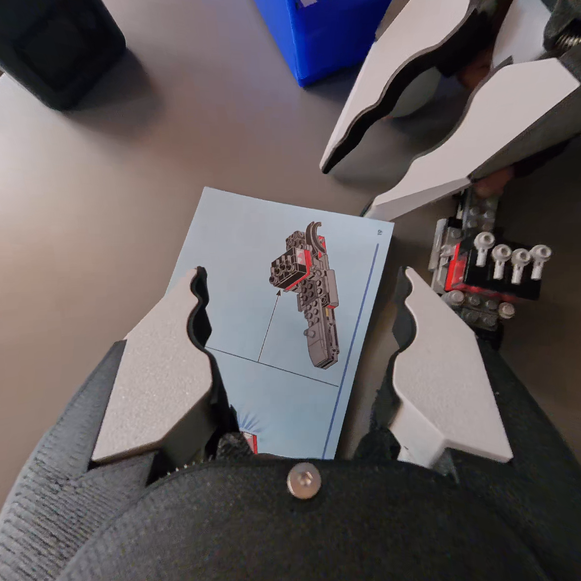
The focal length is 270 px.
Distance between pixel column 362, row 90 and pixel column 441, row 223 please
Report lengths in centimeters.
~8.4 centimeters
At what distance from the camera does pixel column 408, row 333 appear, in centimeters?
~9.4 centimeters
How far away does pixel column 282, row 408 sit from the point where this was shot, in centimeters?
~15.7 centimeters
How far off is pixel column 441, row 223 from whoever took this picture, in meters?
~0.159 meters
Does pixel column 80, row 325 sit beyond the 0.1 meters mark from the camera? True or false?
True
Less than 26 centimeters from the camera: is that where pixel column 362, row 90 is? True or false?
True
